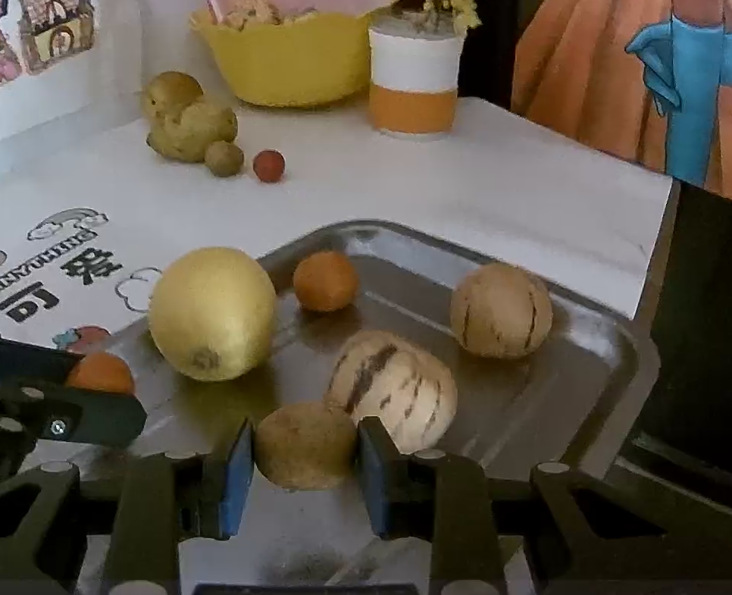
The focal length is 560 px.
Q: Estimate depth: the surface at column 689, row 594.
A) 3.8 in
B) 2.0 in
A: B
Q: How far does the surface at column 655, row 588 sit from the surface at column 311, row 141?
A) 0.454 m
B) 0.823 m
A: A
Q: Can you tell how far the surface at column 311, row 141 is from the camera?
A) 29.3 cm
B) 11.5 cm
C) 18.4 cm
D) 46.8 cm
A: D
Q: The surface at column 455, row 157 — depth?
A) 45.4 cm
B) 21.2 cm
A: A
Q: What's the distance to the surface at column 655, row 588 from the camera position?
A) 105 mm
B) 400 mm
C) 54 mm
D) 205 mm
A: C
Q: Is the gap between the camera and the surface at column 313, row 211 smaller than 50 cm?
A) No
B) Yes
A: B
